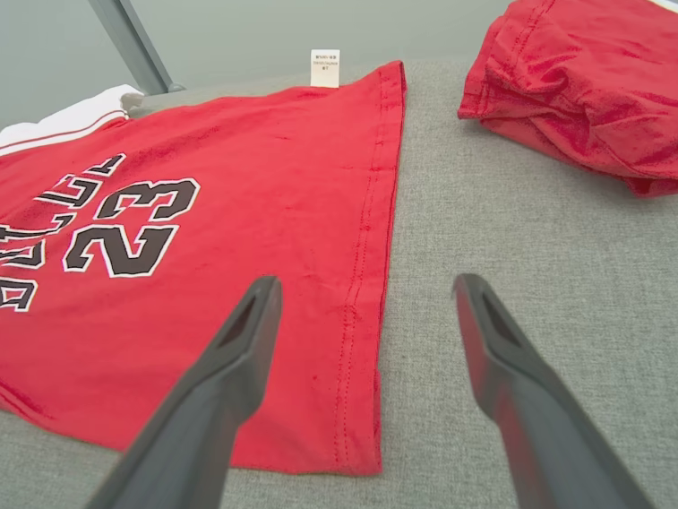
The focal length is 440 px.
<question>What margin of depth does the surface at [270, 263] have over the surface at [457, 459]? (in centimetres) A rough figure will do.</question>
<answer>8 centimetres.</answer>
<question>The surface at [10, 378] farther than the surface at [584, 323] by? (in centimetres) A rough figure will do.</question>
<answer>Something like 6 centimetres.</answer>
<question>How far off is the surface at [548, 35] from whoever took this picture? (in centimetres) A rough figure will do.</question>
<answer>The depth is 25 centimetres.</answer>
